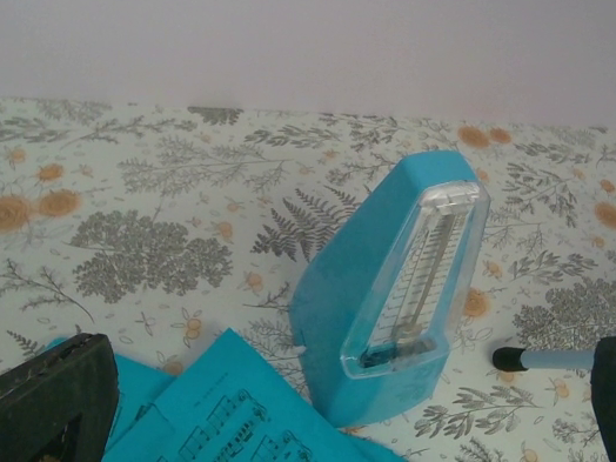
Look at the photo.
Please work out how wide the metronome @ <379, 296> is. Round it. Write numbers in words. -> eleven centimetres
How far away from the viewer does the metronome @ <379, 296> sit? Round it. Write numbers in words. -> twenty-nine centimetres
